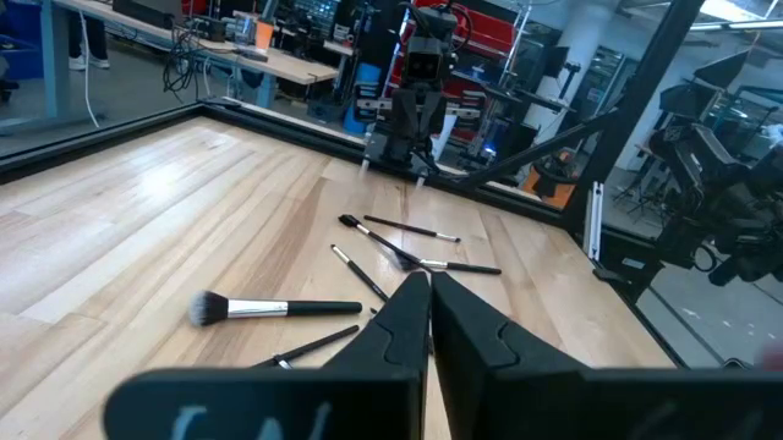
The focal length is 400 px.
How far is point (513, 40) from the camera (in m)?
4.10
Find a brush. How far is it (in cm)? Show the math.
Pixel: (213, 309)
Edges: (190, 308), (361, 308)
Size in pixels = 361 − 190 = 171 px
Physical size ≈ 13.9 cm
Depth = focal length × physical size ÷ size in pixels = 400 × 13.9 ÷ 171 = 32.5 cm
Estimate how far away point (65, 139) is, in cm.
44.1
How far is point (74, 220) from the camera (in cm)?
35.2
